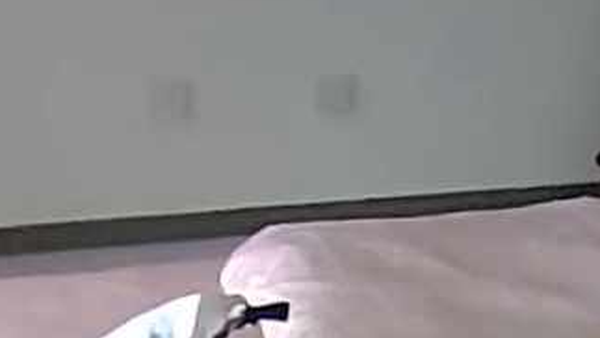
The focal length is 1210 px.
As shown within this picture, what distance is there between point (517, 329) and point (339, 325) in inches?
7.38

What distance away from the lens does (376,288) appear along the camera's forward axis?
1.287 metres

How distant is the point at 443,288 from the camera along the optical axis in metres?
1.308

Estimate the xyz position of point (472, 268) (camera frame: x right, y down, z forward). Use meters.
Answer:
(0.193, 0.111, 1.345)

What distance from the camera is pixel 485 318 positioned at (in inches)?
50.25

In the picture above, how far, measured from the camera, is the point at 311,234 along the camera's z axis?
1.375m

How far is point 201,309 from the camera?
1.082 metres

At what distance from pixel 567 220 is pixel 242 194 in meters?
0.860

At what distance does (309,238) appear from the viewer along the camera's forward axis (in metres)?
1.367

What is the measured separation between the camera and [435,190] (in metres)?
2.305

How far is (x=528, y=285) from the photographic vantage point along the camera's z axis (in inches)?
52.60

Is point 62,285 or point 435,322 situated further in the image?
point 62,285

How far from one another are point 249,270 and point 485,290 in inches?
10.23

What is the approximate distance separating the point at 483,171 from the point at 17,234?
0.876 metres

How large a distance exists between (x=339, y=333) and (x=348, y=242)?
0.151 metres

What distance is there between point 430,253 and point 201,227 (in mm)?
942

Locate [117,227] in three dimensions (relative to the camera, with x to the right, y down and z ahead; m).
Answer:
(-0.343, 0.110, 2.265)

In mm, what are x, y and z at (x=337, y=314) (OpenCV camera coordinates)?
(39, 153, 1259)

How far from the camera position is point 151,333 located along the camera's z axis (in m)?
1.039
